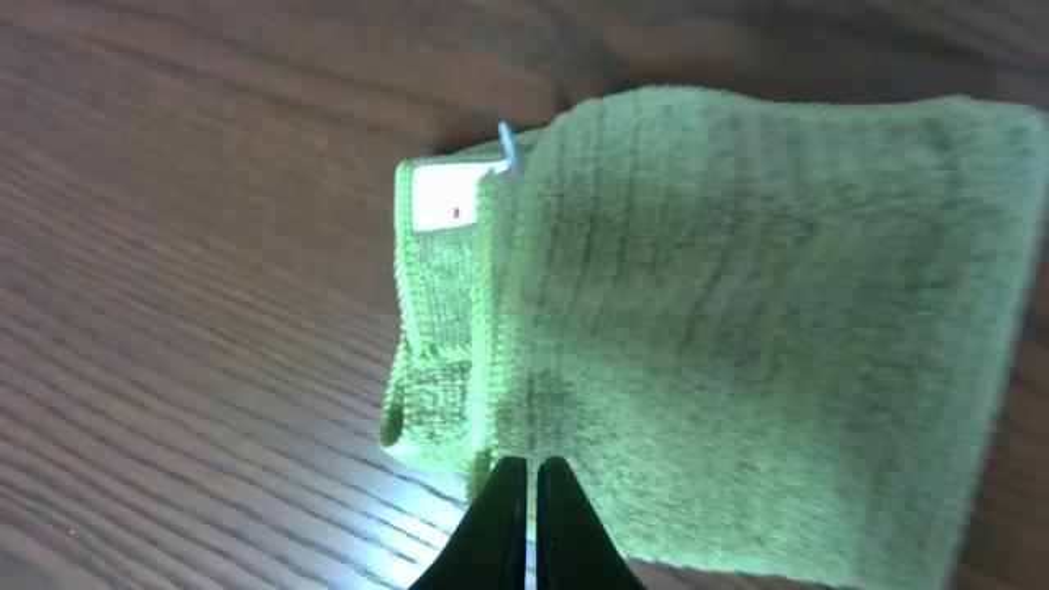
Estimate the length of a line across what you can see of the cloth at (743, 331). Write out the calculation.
Real size ~ 17.3 cm
Edges: (403, 310), (1010, 348)
Apparent size = sqrt((1010 - 403)**2 + (348 - 310)**2) = 608 px
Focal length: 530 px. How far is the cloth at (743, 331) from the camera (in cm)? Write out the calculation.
Depth = focal length * real size / apparent size = 530 * 17.3 / 608 = 15.1 cm
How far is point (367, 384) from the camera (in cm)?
18.7
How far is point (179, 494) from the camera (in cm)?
19.6
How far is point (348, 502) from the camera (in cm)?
18.8
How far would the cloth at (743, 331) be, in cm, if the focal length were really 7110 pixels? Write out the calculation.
Depth = focal length * real size / apparent size = 7110 * 17.3 / 608 = 202.3 cm
